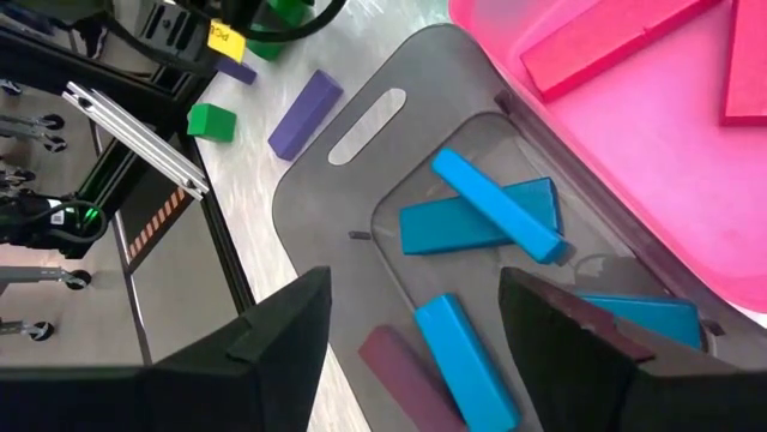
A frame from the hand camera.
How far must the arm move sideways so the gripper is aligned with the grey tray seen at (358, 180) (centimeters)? 2.8 cm to the left
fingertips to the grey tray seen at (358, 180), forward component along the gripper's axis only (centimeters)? 16.1 cm
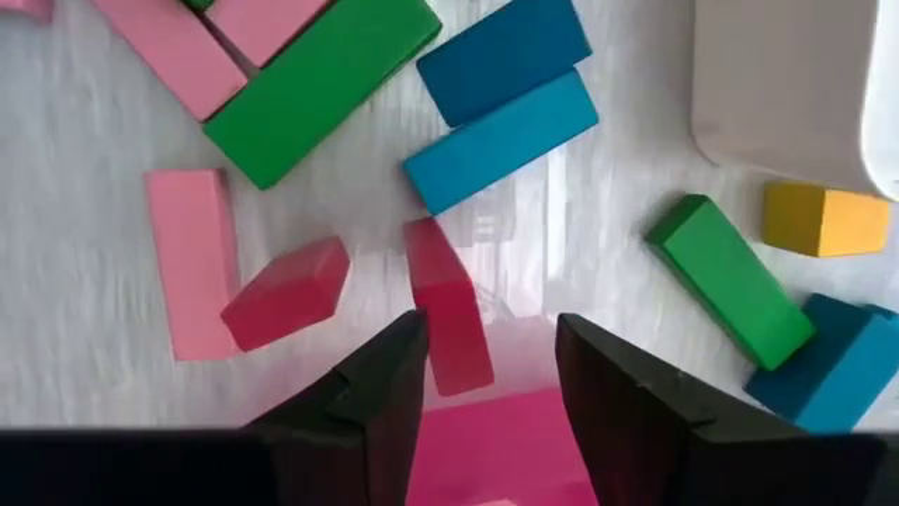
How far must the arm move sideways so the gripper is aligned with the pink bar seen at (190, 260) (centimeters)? 11.0 cm to the left
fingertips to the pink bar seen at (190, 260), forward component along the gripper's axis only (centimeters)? 6.5 cm
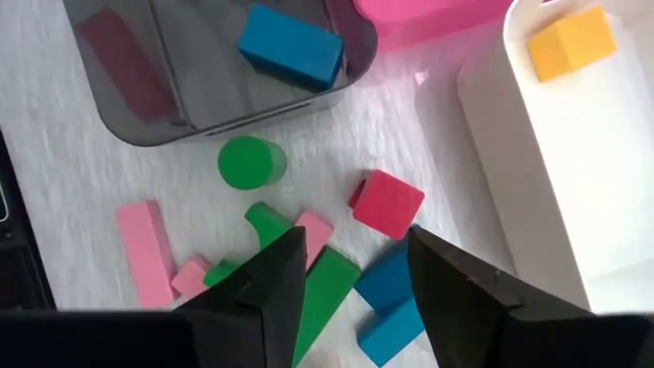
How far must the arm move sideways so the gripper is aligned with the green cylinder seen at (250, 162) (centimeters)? 5.2 cm to the left
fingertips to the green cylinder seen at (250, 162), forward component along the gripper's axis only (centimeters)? 7.6 cm
